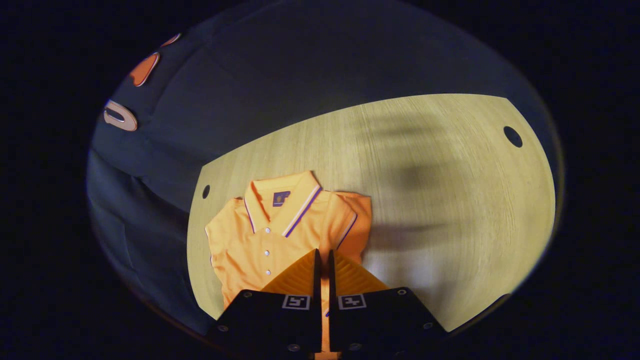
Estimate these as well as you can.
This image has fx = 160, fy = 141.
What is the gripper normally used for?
Grasping and moving things

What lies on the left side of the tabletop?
An orange polo shirt

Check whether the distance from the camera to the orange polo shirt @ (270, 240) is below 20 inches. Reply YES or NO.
YES

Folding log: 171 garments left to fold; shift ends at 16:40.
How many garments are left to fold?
There are 171 garments left to fold.

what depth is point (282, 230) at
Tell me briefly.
Roughly 9 inches.

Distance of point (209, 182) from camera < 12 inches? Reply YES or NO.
NO

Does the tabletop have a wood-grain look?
Yes, it does

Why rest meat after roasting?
Resting lets the juices settle so the meat stays moist when cut.

